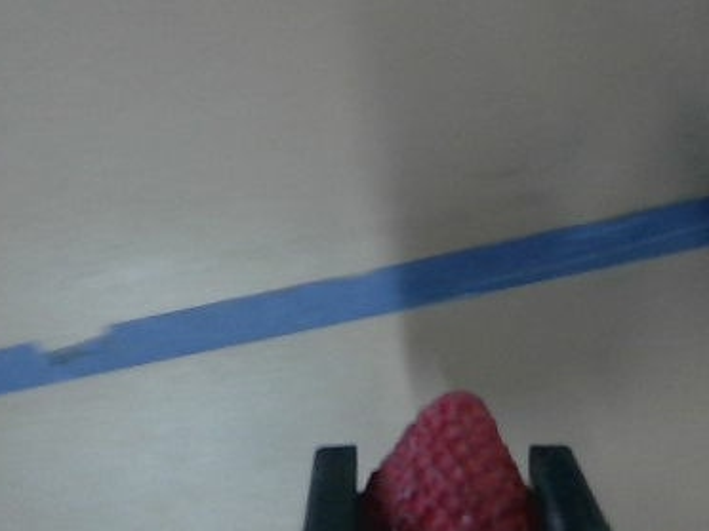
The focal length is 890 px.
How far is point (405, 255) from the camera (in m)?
0.181
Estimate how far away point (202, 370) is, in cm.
18.7
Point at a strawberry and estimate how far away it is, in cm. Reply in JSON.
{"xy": [446, 499], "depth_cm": 13.4}
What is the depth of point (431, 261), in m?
0.180
